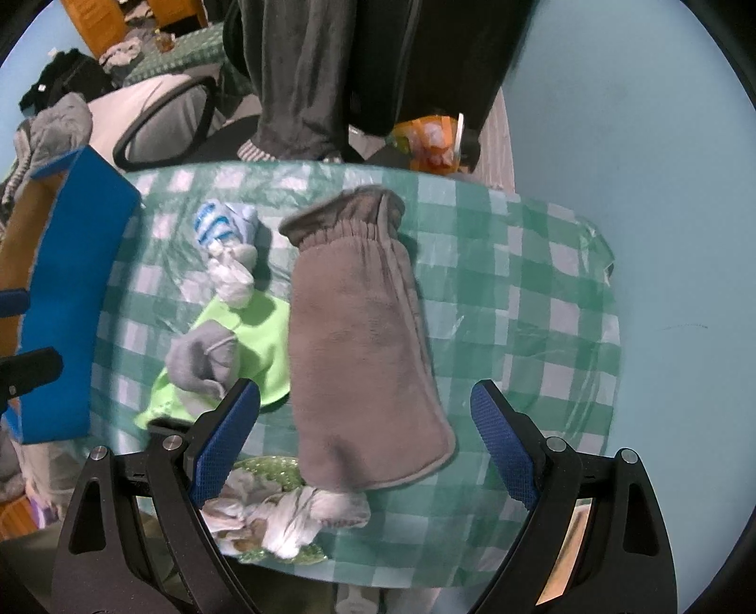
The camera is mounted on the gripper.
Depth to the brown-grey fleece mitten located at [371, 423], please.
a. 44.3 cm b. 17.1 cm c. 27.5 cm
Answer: b.
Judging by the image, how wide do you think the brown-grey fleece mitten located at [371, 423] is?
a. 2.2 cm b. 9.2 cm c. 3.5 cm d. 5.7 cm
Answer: b.
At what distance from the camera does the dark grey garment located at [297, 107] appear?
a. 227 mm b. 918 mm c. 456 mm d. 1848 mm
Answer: c.
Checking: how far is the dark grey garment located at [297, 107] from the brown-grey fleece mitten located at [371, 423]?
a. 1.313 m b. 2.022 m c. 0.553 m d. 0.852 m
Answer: c.
